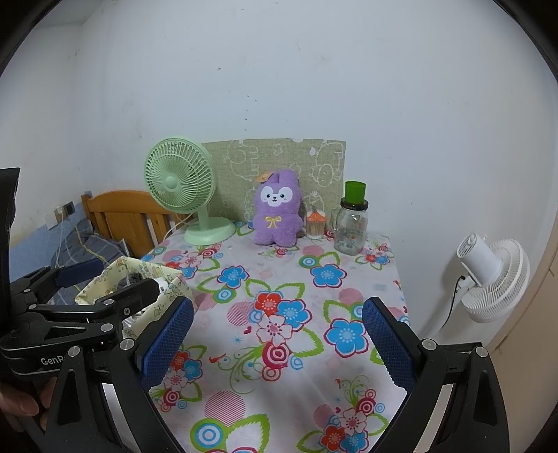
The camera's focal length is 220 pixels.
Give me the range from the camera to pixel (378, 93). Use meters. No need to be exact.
Approx. 0.44 m
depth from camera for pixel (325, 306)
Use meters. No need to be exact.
Approx. 0.39 m
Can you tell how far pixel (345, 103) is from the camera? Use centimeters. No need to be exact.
Approx. 49 cm
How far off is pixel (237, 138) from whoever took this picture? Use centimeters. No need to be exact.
Approx. 62 cm
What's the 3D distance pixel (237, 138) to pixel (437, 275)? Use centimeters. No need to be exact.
Approx. 86 cm
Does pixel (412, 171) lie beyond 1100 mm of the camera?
No
